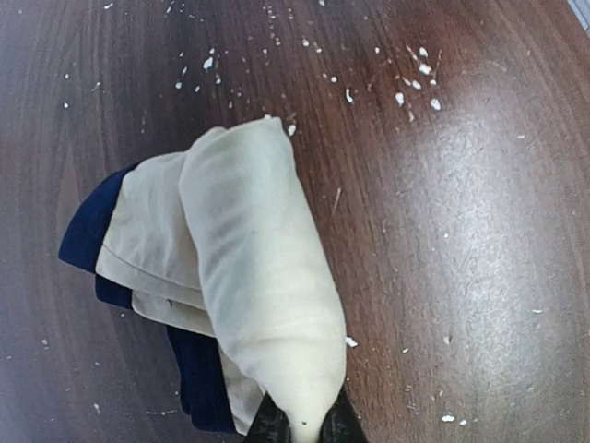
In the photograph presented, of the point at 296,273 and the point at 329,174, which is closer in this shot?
the point at 296,273

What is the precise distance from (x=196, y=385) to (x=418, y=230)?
0.309 feet

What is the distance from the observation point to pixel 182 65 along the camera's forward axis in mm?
115

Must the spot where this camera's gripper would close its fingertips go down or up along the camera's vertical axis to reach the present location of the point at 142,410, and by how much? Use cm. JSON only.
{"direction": "down", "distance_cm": 2.8}

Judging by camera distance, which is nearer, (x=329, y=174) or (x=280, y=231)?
(x=280, y=231)

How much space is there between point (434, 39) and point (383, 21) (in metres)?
0.022

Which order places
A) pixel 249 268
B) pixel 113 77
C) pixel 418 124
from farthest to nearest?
pixel 113 77 > pixel 418 124 > pixel 249 268

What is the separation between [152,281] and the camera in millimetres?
87

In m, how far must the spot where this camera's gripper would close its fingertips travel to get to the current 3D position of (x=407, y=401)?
0.037

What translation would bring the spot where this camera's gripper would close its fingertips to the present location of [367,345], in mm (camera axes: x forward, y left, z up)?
(6, -21, 14)

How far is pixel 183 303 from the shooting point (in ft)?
0.297

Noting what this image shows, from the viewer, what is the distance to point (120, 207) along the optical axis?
0.294ft

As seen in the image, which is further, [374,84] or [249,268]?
[374,84]

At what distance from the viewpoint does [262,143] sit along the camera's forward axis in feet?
0.241

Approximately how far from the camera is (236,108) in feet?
0.359

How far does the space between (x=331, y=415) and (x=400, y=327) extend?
4.1 centimetres

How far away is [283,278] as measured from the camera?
73mm

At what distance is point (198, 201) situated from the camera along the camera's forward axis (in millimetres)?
74

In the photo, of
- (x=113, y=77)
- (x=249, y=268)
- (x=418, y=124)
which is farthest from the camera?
(x=113, y=77)

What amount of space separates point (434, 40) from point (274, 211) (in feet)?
0.311

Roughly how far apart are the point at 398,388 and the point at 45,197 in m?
0.187

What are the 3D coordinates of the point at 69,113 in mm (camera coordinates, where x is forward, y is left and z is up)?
(125, 125, 63)

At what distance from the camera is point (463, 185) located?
96 mm

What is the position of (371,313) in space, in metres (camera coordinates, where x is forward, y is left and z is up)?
(0.099, -0.023, -0.027)

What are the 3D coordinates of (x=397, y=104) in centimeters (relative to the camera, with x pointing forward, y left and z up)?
(10.0, -3.4, 4.5)

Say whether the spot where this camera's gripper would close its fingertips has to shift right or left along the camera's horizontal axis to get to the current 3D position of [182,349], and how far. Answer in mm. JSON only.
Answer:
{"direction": "left", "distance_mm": 45}

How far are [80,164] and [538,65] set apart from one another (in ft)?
0.694
